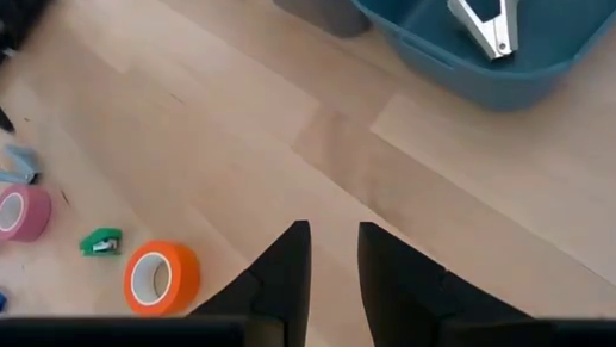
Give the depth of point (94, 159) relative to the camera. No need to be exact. 16 inches
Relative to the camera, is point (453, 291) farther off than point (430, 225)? no
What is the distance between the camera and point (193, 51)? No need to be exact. 16 inches
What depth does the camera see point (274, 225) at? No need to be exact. 12 inches
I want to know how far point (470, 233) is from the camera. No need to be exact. 10 inches
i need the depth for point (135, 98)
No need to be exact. 16 inches
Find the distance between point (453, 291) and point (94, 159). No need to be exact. 17 inches
